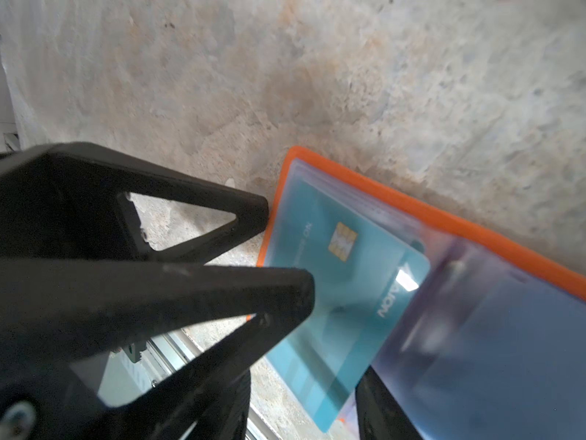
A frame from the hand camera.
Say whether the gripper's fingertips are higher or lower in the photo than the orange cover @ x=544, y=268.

Lower.

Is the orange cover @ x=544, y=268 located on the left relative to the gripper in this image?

Nope.

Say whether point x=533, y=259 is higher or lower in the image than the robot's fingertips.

Higher.

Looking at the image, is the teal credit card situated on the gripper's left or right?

Right.

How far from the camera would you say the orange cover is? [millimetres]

Around 67 millimeters.

